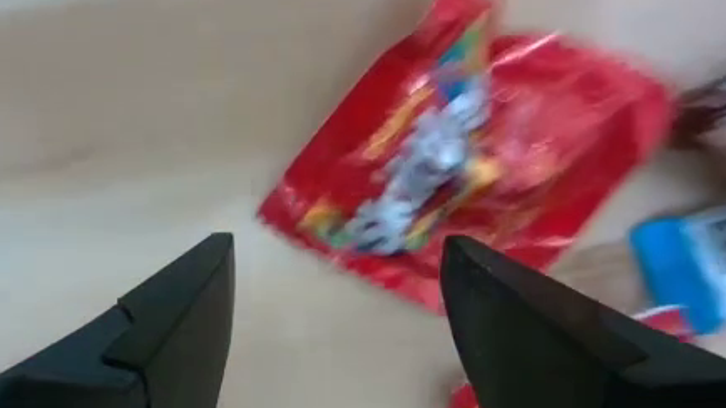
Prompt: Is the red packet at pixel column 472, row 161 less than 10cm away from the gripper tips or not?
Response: yes

